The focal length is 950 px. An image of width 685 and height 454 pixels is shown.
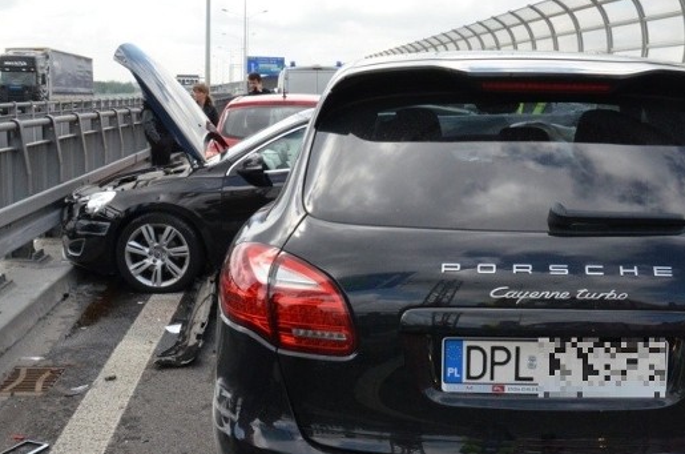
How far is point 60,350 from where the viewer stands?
580 cm

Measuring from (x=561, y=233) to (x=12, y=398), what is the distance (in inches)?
134

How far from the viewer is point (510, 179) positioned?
2.50 meters

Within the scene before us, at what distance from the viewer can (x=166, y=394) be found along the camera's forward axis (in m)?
4.90

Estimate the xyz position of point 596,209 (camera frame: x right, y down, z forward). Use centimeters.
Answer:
(65, -5, 240)

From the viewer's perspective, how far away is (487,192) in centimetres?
247

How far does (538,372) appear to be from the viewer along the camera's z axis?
7.48 feet

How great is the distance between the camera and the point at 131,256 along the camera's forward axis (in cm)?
764

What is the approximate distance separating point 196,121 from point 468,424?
7013 mm

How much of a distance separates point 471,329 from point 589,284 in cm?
31

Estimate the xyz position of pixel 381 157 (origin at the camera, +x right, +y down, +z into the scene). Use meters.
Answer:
(0.11, -0.19, 2.60)

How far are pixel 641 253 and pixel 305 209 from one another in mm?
896

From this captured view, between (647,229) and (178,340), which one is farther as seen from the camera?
(178,340)

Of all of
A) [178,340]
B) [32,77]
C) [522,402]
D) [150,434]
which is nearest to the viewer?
[522,402]

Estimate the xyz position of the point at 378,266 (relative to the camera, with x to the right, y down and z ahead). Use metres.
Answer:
(0.09, 0.10, 2.37)

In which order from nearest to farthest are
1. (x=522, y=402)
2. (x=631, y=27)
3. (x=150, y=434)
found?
(x=522, y=402), (x=150, y=434), (x=631, y=27)

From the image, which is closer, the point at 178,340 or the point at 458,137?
the point at 458,137

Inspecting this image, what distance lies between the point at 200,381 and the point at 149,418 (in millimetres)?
627

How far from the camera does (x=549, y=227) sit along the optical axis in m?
2.38

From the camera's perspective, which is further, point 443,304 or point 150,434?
point 150,434

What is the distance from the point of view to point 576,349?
7.45 ft

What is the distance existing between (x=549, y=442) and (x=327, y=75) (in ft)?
67.5

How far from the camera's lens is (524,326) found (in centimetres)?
227
